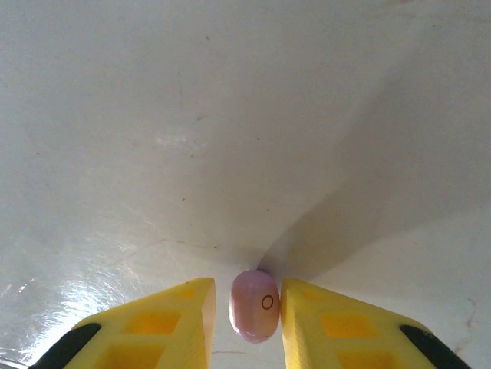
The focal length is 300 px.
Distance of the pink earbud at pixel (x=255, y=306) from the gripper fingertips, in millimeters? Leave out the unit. 5
